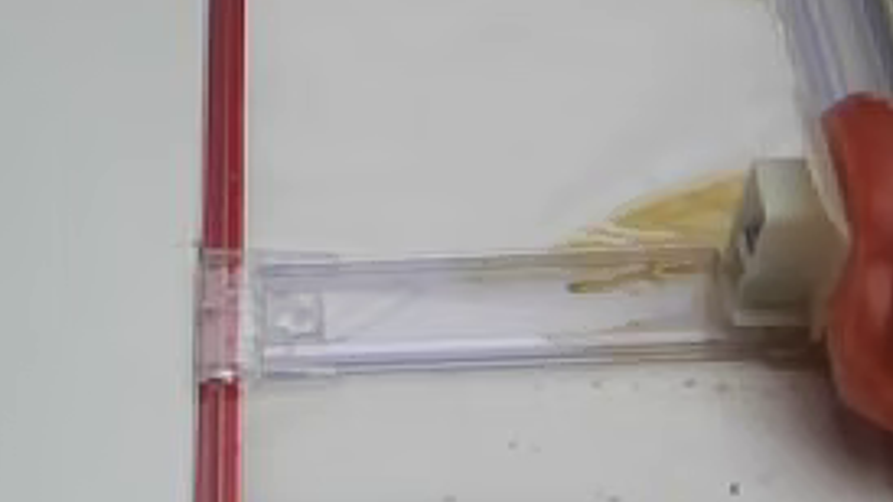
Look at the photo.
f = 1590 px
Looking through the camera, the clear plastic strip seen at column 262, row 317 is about 16.2 inches away.
